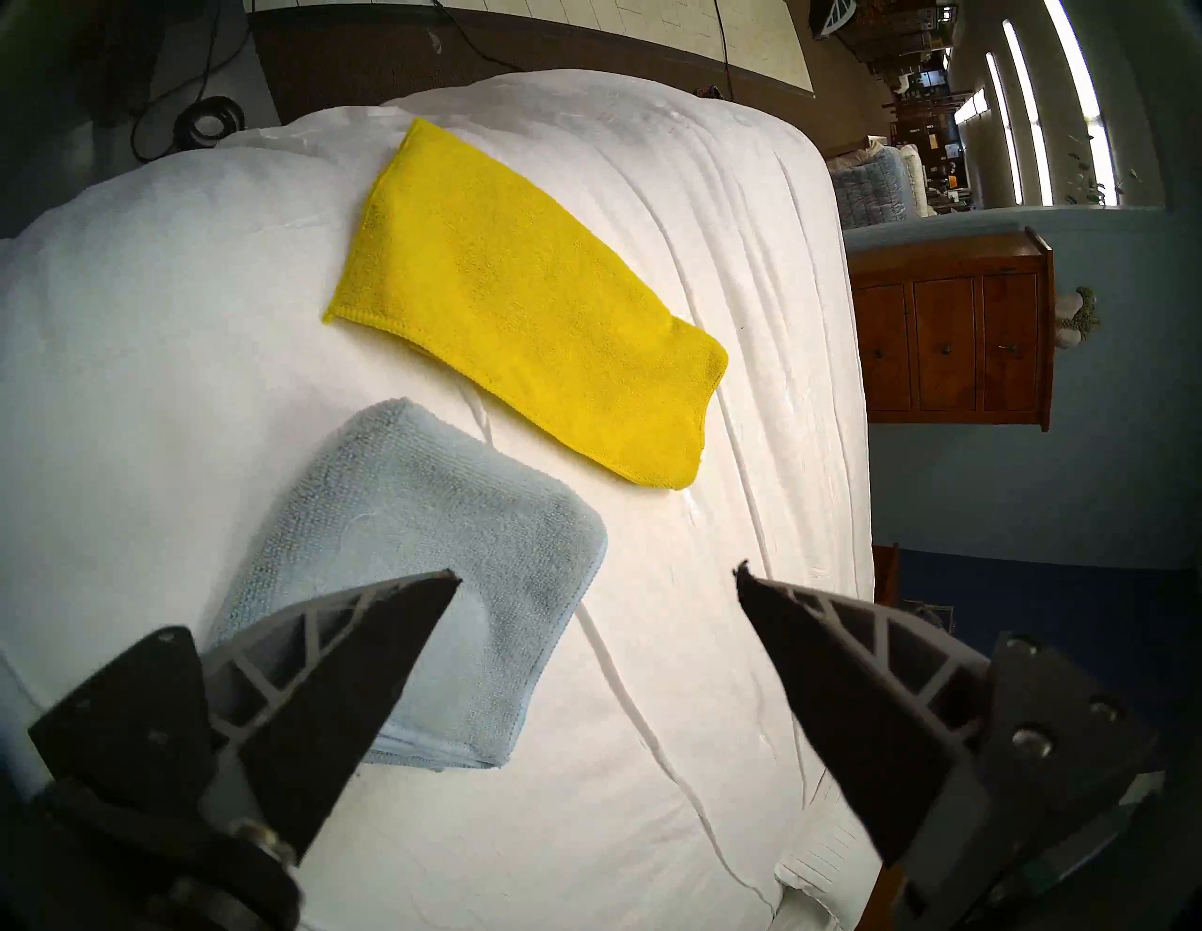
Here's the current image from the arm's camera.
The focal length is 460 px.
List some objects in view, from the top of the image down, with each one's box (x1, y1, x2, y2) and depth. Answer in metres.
- black coiled cable: [130, 0, 250, 164]; 0.531 m
- yellow towel: [324, 119, 727, 488]; 0.213 m
- blue-gray towel: [831, 146, 918, 230]; 2.734 m
- wooden dresser: [848, 229, 1055, 432]; 1.376 m
- blue-gray towel: [216, 399, 607, 769]; 0.165 m

